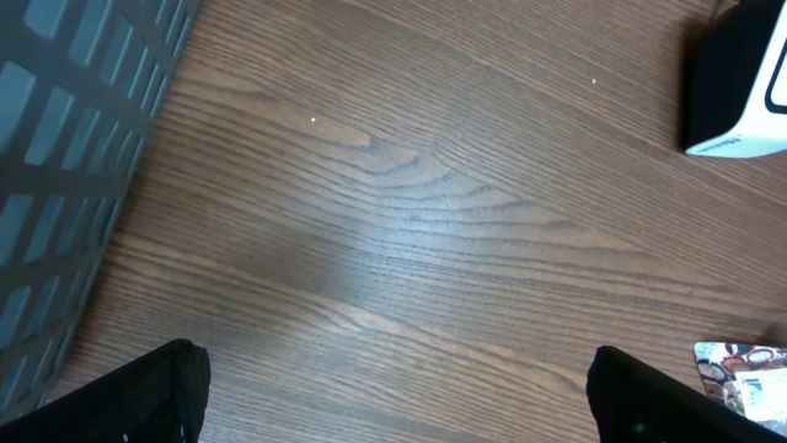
the grey basket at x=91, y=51 lateral side vs the fingertips ... Left.
forward gripper travel left to the grey basket ... 0.08 meters.
Up or down in image to aim the fingers at the grey basket ... Up.
